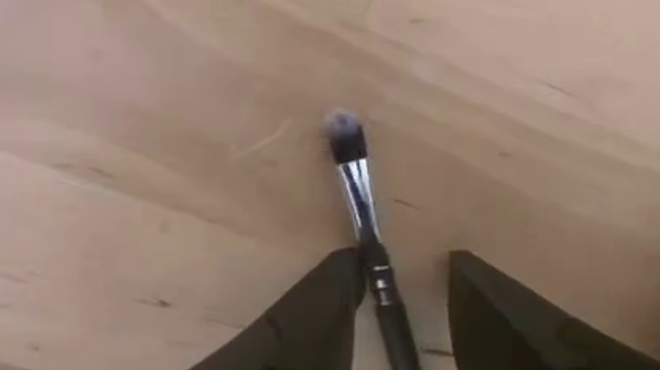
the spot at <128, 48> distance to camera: 97 mm
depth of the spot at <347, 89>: 100 mm
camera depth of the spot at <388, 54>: 99 mm
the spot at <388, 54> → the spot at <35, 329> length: 92 mm
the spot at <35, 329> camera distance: 109 mm
